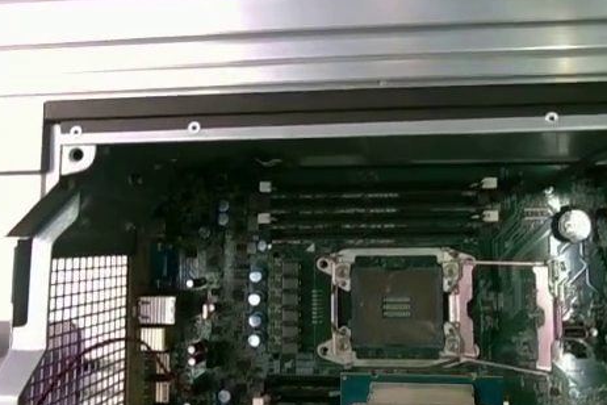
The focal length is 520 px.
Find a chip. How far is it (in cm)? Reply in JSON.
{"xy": [396, 304], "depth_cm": 33.4}
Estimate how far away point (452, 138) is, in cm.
20.9
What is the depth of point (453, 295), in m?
0.328
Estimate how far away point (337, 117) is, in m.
0.199
